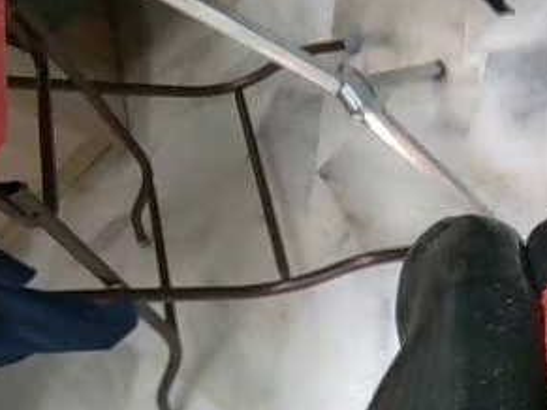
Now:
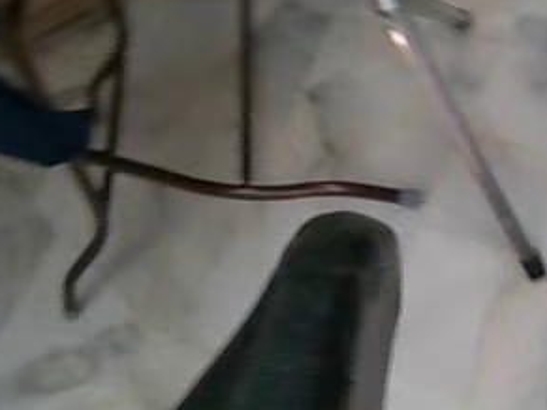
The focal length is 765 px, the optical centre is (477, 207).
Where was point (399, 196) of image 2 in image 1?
hidden
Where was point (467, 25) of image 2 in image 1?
[443, 74]
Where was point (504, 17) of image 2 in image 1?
[474, 58]
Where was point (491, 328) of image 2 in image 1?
hidden
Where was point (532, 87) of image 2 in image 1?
[515, 117]
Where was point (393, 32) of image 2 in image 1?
[368, 119]
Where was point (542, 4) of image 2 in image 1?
[504, 37]
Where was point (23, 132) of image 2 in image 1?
[82, 331]
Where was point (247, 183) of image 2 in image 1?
[287, 274]
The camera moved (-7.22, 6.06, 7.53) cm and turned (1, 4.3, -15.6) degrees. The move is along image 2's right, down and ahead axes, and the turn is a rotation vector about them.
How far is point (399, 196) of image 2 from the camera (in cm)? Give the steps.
In image 1: hidden, so can't triangulate
Depth ≈ 100.7 cm
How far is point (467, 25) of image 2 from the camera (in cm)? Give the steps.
In image 1: (443, 74)
Lens distortion: small
Without the rotation = (443, 74) rotated by (-1, -4.3, 15.6) degrees = (421, 75)
Disparity in y = 75 - 25 = 50 px
Pixels from centre = 75 - 207 = -132 px
Depth = (focal length · move down - pixels from centre · move ahead) / disparity = (765 · 6.06 - (-132) · 7.53) / 50 = (4635.9 - (-993.96)) / 50 = 5629.86 / 50 = 112.6 cm
